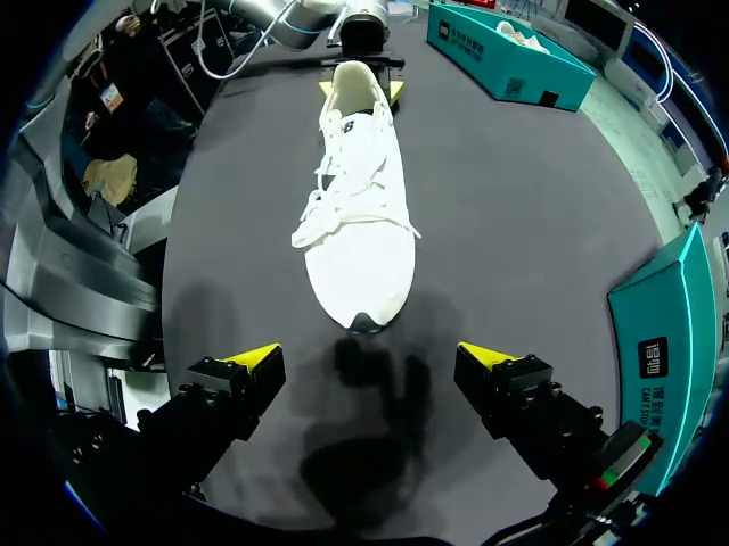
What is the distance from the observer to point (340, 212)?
19.7 centimetres

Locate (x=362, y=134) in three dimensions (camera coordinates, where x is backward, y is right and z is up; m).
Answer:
(-0.215, -0.007, 0.125)

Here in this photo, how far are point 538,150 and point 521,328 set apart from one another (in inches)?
11.64

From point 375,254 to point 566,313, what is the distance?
242 millimetres

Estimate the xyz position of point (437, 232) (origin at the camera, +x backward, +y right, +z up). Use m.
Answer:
(-0.258, 0.075, 0.032)

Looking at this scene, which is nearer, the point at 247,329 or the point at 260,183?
the point at 247,329

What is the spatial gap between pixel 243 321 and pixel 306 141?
0.27m

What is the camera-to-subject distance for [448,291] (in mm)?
235

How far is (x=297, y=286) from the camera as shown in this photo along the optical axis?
0.25 m

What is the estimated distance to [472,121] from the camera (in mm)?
324

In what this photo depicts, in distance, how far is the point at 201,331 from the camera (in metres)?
0.23

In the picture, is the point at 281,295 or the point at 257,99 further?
the point at 257,99

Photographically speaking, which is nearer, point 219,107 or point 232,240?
point 232,240

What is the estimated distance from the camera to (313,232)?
0.20 metres

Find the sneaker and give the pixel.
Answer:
(359,217)

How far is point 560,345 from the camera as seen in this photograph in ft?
0.66

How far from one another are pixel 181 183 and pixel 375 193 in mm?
375

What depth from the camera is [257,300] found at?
0.797 ft
